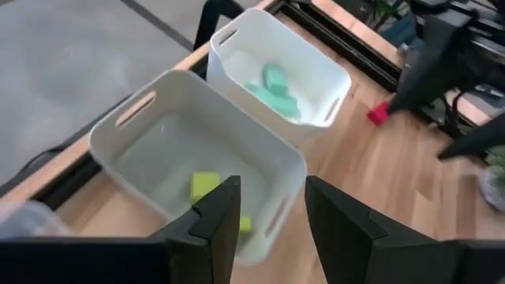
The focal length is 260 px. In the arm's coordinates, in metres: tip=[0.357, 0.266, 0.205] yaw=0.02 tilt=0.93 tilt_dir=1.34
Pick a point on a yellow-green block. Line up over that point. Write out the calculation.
Yellow-green block: at (206, 178)
Going straight down, the gripper lands at: (202, 255)
Offset right in the picture ≈ -0.008 m
Offset up in the picture ≈ 0.079 m
Picture right, in the arm's axes = (cos(yaw), sin(yaw)) = (cos(0.02), sin(0.02)) = (1.000, 0.020)
Picture up, in the arm's axes = (-sin(yaw), cos(yaw)) = (-0.020, 1.000)
Move = offset right × picture right + offset up × picture up = -0.008 × (1.000, 0.020) + 0.079 × (-0.020, 1.000) = (-0.010, 0.079) m
New position = tip + move = (0.357, 0.266) + (-0.010, 0.079) = (0.347, 0.345) m
Distance to move = √((-0.010)² + 0.079²) = 0.080 m
Already lined up (within 0.02 m)? 0.080 ≥ 0.02, so no
